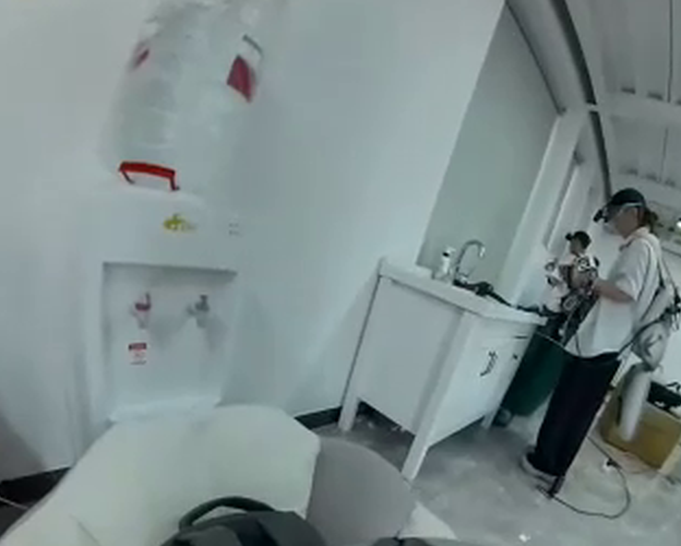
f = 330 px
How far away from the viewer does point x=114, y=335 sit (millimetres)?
Approximately 538 millimetres.
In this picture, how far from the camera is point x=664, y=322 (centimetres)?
Close to 104.1 centimetres.
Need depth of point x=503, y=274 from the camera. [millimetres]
About 2694 millimetres.
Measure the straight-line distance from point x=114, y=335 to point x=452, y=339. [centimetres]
About 100.5 centimetres.
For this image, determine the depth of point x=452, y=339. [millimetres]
Roughly 1125 millimetres.
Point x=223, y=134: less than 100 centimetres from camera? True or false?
true
